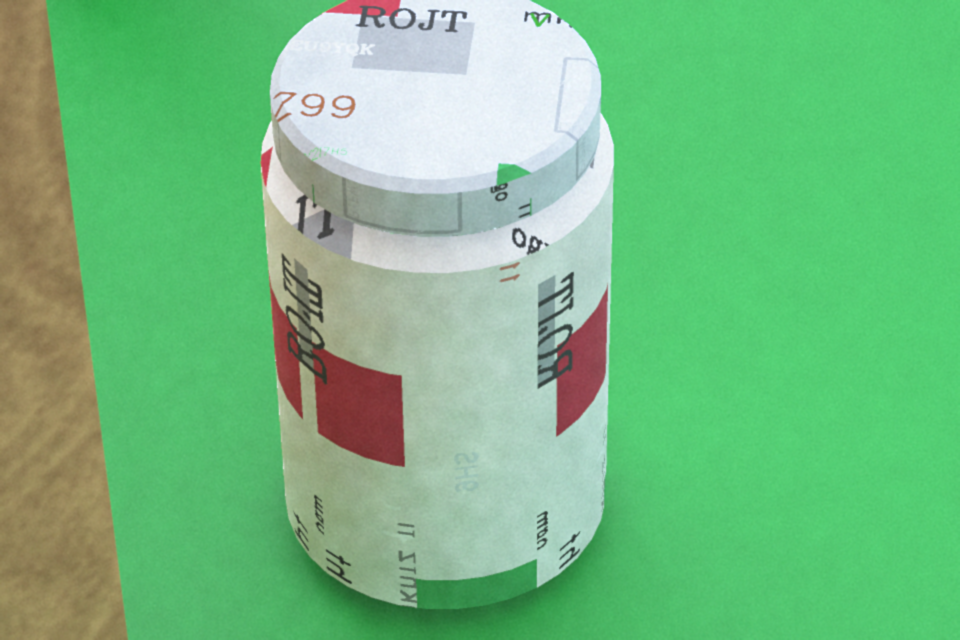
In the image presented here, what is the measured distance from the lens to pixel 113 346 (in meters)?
0.77

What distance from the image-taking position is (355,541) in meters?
0.69

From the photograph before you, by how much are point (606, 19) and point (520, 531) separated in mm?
212

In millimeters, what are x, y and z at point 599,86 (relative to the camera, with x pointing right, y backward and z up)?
(24, -642, 46)

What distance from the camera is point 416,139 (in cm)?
62.8

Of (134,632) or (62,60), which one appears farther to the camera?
(62,60)

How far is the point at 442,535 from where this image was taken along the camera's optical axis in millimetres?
682

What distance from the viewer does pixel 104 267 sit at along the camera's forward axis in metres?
0.79

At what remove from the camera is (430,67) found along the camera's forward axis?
0.64 metres

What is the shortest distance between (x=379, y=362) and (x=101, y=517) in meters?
0.14

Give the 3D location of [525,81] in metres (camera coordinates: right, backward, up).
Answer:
(0.009, -0.641, 0.047)

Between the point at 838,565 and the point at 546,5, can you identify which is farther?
the point at 546,5

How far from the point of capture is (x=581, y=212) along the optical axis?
2.102 feet

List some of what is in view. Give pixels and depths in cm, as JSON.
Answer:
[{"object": "jar", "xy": [440, 295], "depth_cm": 63.4}]

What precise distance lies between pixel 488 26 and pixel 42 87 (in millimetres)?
211

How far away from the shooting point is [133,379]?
759mm

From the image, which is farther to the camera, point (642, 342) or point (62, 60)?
point (62, 60)
